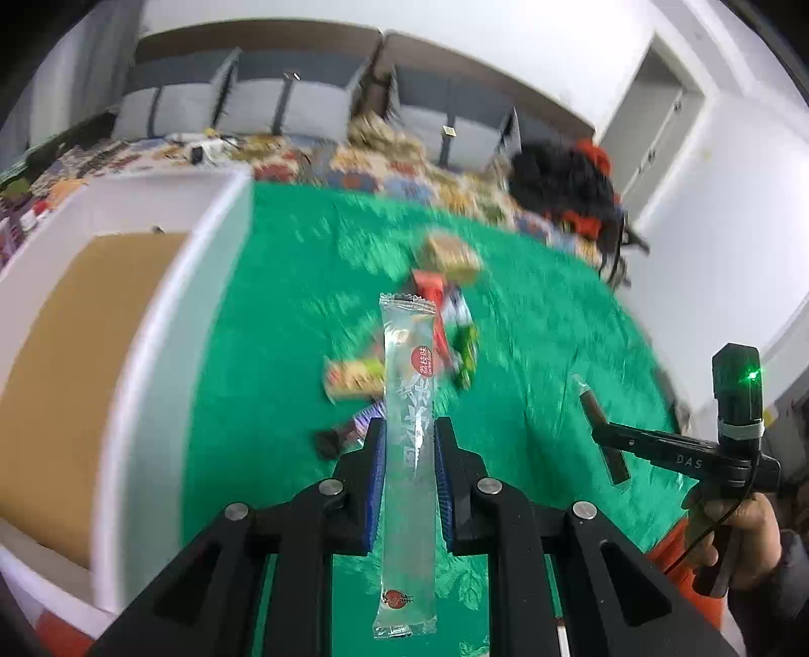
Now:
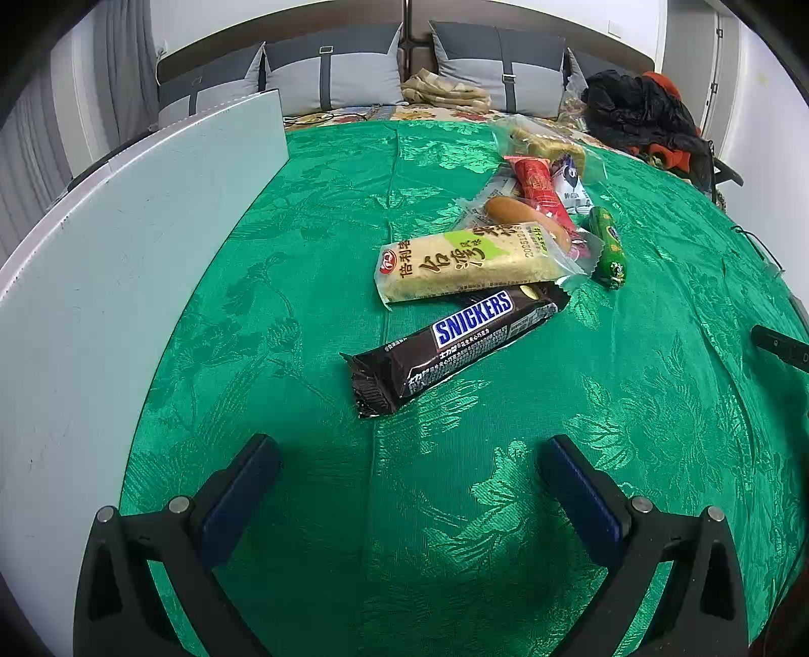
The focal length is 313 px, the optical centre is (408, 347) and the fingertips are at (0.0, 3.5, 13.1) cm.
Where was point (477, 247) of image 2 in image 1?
[380, 373]
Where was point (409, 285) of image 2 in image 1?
[344, 394]
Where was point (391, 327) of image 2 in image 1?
[335, 414]
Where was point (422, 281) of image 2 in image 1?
[351, 391]
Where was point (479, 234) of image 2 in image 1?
[382, 366]
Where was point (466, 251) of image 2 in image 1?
[374, 376]
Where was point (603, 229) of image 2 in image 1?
[467, 347]
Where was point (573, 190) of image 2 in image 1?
[456, 311]
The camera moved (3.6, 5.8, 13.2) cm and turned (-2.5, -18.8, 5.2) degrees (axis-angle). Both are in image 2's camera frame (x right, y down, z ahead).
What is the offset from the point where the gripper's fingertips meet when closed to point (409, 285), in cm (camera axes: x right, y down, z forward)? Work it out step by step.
Same point in image 1: (344, 394)
Lens distortion: small
Corrected for the turn = (344, 394) rotated by (2.5, 18.8, -5.2) degrees = (452, 380)
Shift in y = 380 - 285 = 95 px
Pixels from centre = 380 - 347 = 33 px
Depth = (focal length * move down - pixels from centre * move ahead) / shift = (313 * 5.8 - 33 * 13.2) / 95 = (1815.4 - 435.6) / 95 = 1379.8 / 95 = 14.5 cm
Right of the camera = (x - centre x) * depth / focal length = (409 - 408) * 14.5 / 313 = 0.0 cm
Down from the camera = (y - centre y) * depth / focal length = (285 - 347) * 14.5 / 313 = -2.9 cm
From the fingertips = (right, down, depth) - fingertips = (0.0, -2.9, 14.5) - (0.0, 3.5, 13.1) = (0.0, -6.4, 1.4) cm
Would closing now pinch that exact spot? no
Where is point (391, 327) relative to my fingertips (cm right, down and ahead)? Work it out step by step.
Same point in image 1: (335, 414)
Lens distortion: too large to triangulate
Depth: about 14.8 cm
Right of the camera = (x - centre x) * depth / focal length = (391 - 408) * 14.8 / 313 = -0.8 cm
Down from the camera = (y - centre y) * depth / focal length = (327 - 347) * 14.8 / 313 = -0.9 cm
From the fingertips = (right, down, depth) - fingertips = (-0.8, -0.9, 14.8) - (0.0, 3.5, 13.1) = (-0.8, -4.4, 1.7) cm
Would closing now pinch that exact spot? no
